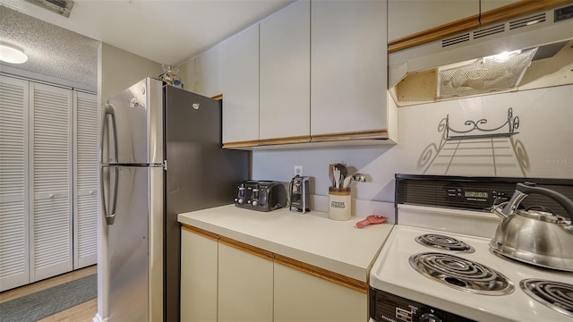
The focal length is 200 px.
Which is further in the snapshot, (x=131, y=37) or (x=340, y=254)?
(x=131, y=37)

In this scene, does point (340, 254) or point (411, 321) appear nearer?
point (411, 321)

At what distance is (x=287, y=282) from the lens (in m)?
0.85

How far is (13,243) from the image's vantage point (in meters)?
2.10

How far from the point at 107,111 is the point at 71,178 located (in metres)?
1.59

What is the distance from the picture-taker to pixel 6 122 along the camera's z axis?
2.07m

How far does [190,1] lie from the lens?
4.16ft

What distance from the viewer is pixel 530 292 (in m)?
0.56

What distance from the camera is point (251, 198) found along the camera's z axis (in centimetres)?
152

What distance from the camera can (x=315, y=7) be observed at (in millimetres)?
1145

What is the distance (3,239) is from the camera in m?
2.05

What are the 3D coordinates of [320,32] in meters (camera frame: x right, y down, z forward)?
(0.19, -0.71, 1.13)

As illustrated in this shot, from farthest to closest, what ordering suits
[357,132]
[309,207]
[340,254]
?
1. [309,207]
2. [357,132]
3. [340,254]

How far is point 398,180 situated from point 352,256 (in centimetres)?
61

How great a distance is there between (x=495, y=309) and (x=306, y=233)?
25.7 inches

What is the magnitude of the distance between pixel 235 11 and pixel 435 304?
1.77 metres

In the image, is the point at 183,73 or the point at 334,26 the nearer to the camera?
the point at 334,26

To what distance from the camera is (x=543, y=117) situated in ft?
2.94

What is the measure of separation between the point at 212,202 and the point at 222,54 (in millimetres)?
1189

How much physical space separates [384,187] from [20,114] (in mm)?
3595

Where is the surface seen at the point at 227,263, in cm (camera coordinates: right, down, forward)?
(-31, 55, 108)

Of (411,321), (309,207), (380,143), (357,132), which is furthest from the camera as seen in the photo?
(309,207)

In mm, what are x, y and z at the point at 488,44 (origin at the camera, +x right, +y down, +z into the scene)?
(748, -433, 752)
